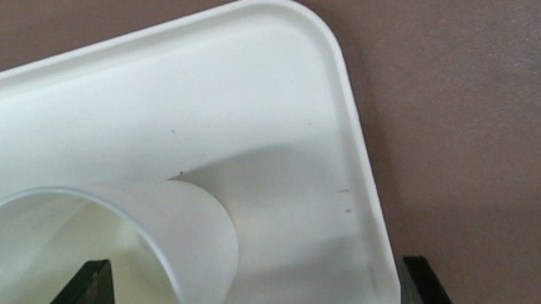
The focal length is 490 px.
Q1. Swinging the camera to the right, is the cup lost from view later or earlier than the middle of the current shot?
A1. earlier

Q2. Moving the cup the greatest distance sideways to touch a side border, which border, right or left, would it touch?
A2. right

